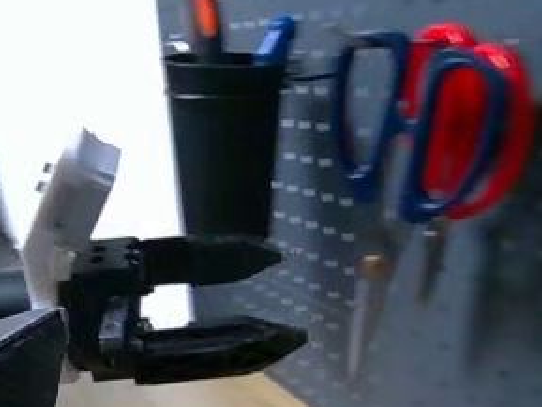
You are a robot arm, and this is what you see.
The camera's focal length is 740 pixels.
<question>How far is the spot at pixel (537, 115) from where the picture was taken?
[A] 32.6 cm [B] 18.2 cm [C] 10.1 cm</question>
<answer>[A]</answer>
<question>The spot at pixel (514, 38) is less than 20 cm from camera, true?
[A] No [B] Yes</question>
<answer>[A]</answer>
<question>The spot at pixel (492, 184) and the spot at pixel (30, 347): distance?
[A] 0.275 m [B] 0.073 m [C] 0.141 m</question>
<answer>[A]</answer>
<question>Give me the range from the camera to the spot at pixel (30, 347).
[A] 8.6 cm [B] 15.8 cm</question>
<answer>[A]</answer>
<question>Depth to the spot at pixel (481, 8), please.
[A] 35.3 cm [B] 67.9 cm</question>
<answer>[A]</answer>
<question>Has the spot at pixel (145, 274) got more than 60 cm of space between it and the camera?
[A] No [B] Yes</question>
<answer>[A]</answer>
